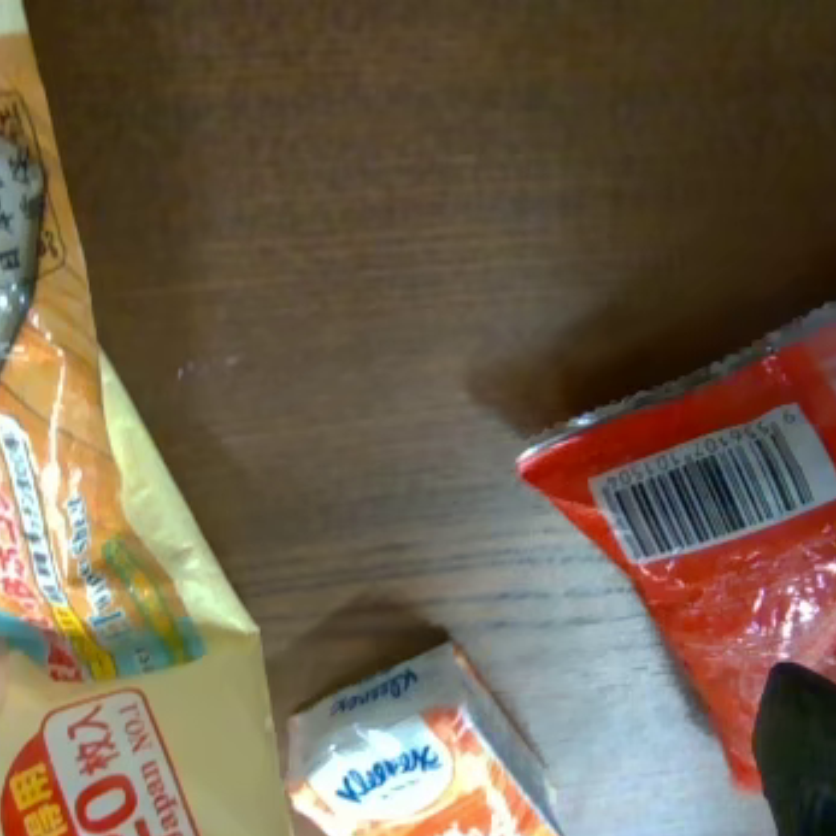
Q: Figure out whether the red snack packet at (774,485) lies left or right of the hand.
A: My answer: right.
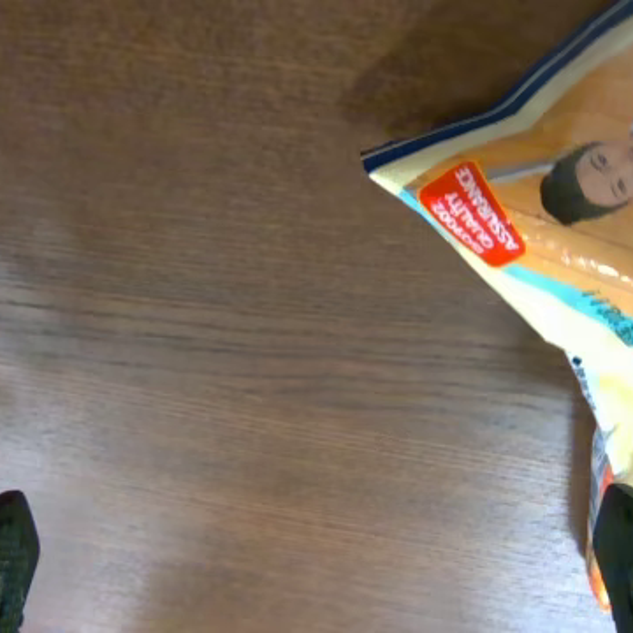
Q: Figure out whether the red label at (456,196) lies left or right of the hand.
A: My answer: right.
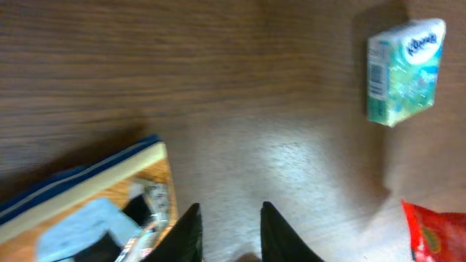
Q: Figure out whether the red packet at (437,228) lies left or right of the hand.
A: My answer: right.
